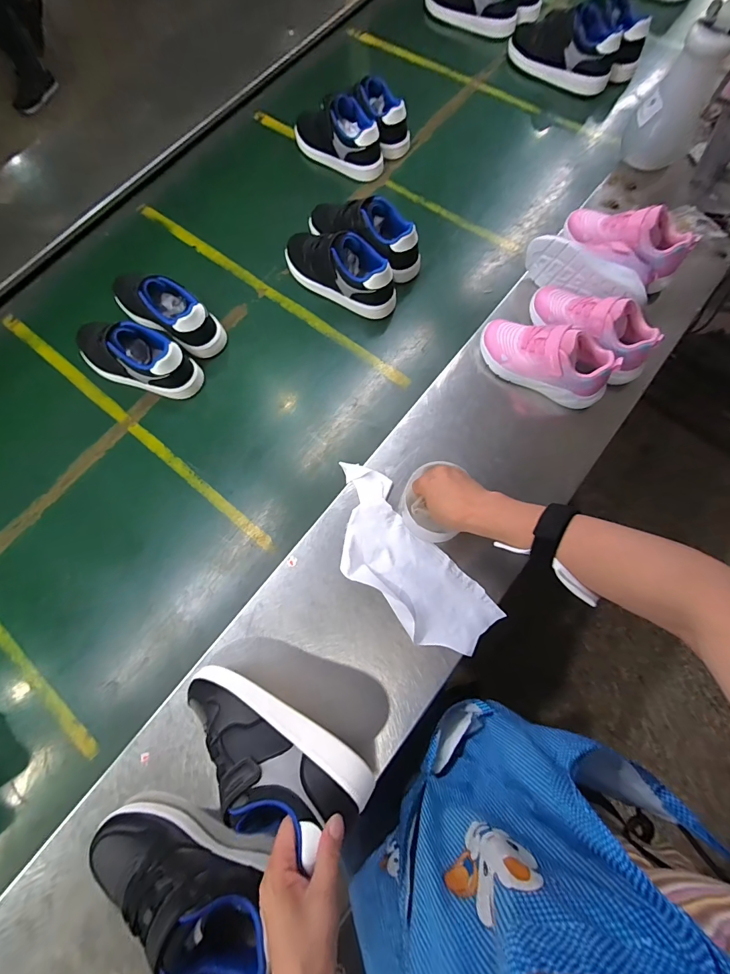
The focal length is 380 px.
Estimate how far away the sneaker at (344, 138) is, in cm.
75.0
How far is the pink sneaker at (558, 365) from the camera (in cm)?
55.9
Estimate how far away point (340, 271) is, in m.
0.616
